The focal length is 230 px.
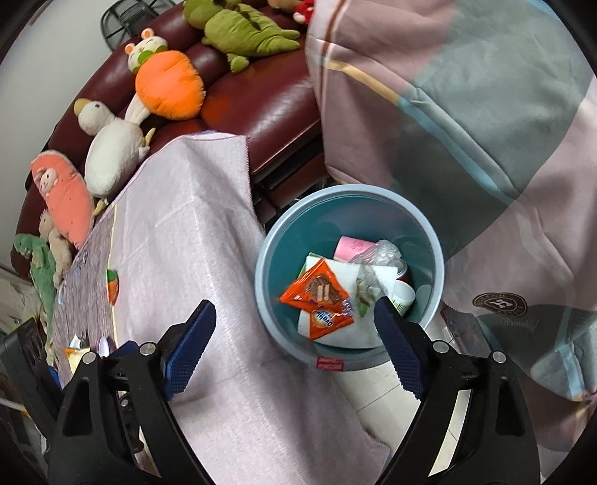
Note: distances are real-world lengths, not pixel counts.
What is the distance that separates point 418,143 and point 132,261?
1.500ft

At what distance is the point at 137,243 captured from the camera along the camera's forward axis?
1.116ft

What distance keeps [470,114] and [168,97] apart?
2.790ft

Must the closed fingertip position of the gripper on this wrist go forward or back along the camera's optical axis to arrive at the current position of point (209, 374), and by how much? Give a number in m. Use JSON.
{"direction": "forward", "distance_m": 0.073}

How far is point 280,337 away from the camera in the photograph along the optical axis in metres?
0.254

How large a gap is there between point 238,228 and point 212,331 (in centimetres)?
27.4

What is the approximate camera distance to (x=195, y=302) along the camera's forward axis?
9.56 inches

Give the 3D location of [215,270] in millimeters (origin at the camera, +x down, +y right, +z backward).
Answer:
(35, -95, -260)

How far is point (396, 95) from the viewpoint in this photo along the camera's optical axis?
0.635 ft

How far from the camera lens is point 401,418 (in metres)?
0.456

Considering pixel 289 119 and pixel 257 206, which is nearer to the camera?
pixel 289 119

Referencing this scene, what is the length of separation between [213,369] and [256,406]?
2.39 inches

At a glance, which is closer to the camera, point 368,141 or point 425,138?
point 425,138

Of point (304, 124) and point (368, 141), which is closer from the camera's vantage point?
point (368, 141)

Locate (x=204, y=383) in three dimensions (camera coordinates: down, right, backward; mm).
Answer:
(155, -99, -200)

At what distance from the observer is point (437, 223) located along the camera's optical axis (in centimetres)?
26.5

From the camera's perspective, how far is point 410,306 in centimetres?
31.1

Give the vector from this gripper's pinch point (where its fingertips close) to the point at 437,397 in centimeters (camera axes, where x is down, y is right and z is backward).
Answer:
(1.0, 4.1, 8.3)

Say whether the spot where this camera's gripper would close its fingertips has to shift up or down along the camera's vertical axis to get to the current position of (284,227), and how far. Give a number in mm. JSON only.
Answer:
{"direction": "up", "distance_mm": 55}

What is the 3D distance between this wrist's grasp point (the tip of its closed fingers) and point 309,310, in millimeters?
187

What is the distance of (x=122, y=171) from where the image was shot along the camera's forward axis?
527 mm

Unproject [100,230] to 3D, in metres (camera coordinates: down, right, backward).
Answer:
(-0.029, -0.528, -0.456)

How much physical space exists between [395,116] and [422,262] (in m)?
0.195

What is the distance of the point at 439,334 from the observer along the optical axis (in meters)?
0.516

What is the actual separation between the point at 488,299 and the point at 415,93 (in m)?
0.248

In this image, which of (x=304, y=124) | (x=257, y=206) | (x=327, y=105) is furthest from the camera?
(x=257, y=206)

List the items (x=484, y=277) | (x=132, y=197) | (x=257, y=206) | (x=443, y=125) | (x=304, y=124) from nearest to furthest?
1. (x=443, y=125)
2. (x=484, y=277)
3. (x=132, y=197)
4. (x=304, y=124)
5. (x=257, y=206)
